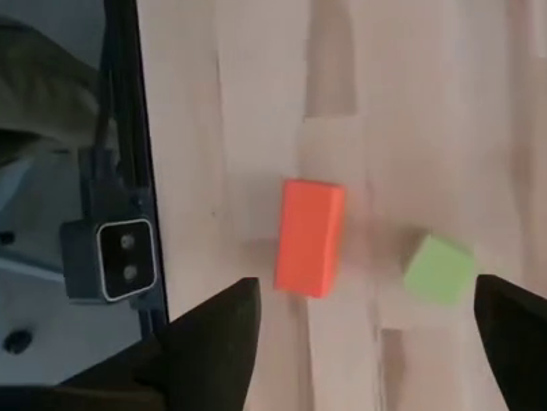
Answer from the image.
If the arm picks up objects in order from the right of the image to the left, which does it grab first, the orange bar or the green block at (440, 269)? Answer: The green block
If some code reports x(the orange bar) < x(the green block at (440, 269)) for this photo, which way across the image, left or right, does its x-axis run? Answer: Right
